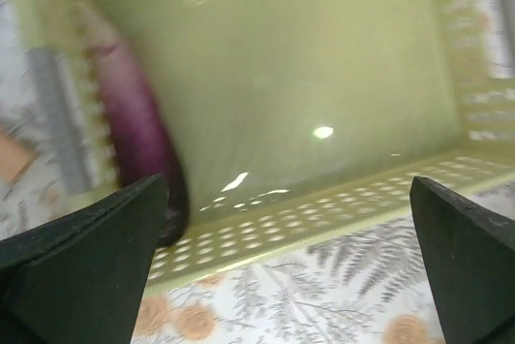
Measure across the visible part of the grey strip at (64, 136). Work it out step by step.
Actual span ~ 8.0 cm
Edge pixels: (38, 48), (81, 193)
Span in pixels = sqrt((81 - 38)**2 + (193 - 48)**2) = 151 px
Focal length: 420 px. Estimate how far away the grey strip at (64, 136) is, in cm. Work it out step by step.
Distance from the camera = focal length * actual span / span in pixels = 420 * 8.0 / 151 = 22.3 cm
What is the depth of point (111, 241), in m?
0.105
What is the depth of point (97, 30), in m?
0.280
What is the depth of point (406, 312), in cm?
35.0
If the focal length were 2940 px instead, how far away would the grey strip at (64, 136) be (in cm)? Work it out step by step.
Distance from the camera = focal length * actual span / span in pixels = 2940 * 8.0 / 151 = 155.8 cm
